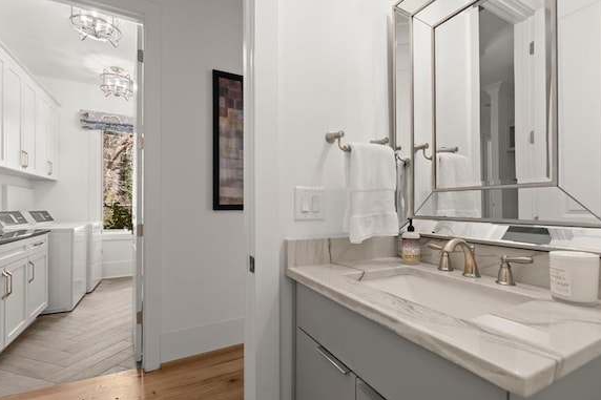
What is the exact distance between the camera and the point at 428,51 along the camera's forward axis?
4.34ft

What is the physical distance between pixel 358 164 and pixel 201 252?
1559 millimetres

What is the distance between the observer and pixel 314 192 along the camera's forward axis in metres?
1.27

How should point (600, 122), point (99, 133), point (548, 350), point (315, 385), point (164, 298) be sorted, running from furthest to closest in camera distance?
point (99, 133)
point (164, 298)
point (315, 385)
point (600, 122)
point (548, 350)

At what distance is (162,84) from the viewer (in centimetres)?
220

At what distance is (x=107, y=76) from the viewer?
13.1 ft

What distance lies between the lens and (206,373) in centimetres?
206

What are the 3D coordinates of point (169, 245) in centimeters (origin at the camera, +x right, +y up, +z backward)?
(-89, -31, -223)

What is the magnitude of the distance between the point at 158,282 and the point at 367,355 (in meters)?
1.76

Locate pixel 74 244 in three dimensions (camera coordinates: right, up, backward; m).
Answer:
(-2.35, -0.46, -3.43)

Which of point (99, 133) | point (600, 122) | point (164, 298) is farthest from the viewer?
point (99, 133)

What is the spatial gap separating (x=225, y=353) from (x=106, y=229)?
3.68 m

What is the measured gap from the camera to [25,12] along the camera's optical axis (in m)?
3.00

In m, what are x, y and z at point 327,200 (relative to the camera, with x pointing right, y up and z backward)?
(0.11, 0.00, -1.30)

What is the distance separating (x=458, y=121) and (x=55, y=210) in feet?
16.8

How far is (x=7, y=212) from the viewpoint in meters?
3.33

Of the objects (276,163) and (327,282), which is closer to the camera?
(327,282)

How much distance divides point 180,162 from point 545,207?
2085mm

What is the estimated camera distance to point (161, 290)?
7.10ft

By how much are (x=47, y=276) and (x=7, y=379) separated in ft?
4.75

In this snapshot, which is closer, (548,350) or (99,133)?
(548,350)

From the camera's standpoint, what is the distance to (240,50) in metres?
2.49
